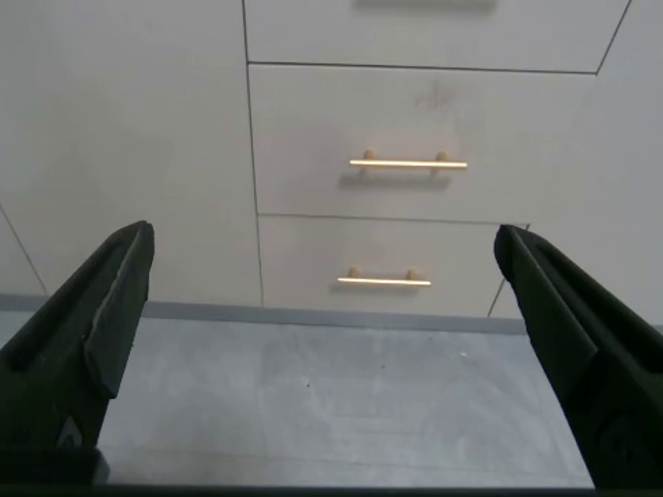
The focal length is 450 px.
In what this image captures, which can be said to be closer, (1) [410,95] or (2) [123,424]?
(1) [410,95]

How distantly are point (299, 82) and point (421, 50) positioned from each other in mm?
138

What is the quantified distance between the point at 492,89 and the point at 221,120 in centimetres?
31.9

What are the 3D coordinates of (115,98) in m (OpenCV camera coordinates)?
(-0.264, -0.183, 0.529)

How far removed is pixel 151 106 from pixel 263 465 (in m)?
0.544

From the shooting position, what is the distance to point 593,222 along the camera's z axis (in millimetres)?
652

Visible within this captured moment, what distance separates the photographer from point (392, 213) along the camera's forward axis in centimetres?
63.9

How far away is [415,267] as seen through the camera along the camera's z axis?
70.7 cm

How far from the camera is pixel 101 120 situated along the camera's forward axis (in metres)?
0.548

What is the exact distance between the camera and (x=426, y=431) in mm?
745

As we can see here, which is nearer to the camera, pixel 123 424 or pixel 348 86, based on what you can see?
pixel 348 86

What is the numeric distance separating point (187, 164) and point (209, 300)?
27.4 cm

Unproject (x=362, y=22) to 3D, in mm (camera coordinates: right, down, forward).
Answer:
(32, -237, 475)

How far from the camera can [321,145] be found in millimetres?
569

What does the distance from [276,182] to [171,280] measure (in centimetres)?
28.1

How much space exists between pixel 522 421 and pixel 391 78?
23.54 inches

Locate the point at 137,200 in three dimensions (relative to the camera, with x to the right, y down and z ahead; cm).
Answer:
(-28.2, -6.9, 63.4)

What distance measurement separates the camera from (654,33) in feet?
1.599

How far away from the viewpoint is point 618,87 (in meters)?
0.524

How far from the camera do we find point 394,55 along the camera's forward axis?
498mm
